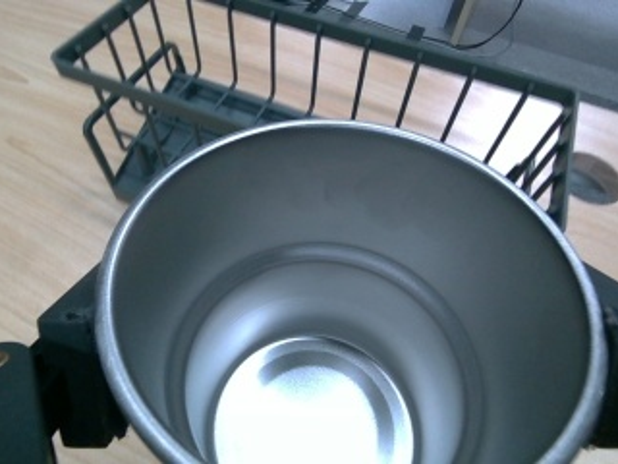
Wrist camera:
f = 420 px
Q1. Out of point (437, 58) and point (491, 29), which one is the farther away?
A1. Point (491, 29) is deeper.

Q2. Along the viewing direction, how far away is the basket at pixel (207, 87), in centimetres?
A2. It's roughly 27.1 centimetres from the lens.

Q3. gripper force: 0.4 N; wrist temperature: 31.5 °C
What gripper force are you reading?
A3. 0.4 N

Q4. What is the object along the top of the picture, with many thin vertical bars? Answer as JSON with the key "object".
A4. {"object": "wire basket"}

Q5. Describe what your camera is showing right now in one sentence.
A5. A shiny metal cup, seen from above with its open mouth facing the camera, is between dark gripper parts, with a dark wire basket behind it on a light wooden surface.

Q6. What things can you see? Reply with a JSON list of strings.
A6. ["metal cup", "dark wire basket", "light wooden table", "black gripper parts", "dark cable"]

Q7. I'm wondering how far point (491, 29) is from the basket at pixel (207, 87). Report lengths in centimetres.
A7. approx 157.4 centimetres

